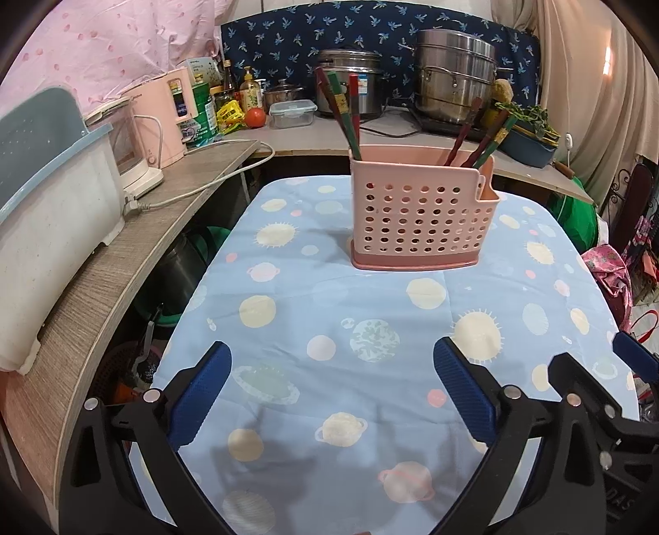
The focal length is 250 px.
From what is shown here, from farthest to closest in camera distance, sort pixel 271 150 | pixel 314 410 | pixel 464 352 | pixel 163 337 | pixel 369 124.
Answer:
pixel 369 124
pixel 271 150
pixel 163 337
pixel 464 352
pixel 314 410

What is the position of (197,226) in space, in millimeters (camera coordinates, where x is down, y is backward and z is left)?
(-100, -565, 329)

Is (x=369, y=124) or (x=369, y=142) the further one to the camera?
(x=369, y=124)

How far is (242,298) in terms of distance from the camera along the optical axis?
302 mm

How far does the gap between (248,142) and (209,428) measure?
605mm

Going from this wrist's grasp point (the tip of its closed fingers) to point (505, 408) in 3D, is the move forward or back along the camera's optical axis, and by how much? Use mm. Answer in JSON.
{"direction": "back", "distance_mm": 77}

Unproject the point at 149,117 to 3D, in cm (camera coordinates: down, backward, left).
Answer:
(-31.9, -36.4, 38.6)

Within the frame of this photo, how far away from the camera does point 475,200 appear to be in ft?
0.812

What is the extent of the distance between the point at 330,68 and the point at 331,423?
901 millimetres

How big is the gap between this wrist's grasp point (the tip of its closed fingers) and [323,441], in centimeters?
13.0

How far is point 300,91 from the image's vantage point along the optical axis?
830mm

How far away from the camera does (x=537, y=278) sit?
290 mm

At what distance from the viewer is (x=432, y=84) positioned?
1.901ft

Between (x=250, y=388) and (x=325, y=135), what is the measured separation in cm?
64.5

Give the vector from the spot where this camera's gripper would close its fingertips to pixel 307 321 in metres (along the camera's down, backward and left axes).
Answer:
(0.025, -0.145, 0.025)

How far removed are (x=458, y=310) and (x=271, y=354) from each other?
21.8cm

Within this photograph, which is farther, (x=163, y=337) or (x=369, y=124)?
(x=369, y=124)

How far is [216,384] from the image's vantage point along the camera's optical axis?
8.8cm

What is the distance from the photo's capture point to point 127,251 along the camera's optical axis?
0.915 feet

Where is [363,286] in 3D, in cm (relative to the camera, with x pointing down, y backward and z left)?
(2.3, -30.7, -4.1)

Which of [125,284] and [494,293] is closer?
[125,284]

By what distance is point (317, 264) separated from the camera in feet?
1.109

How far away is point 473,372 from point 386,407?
16.0 cm

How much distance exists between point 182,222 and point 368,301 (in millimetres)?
290

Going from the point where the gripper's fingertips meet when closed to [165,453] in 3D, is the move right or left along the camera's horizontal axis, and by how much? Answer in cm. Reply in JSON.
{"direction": "left", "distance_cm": 3.9}

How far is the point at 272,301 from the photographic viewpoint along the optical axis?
0.976 ft

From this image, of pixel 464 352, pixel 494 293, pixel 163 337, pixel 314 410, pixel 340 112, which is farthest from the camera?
pixel 163 337
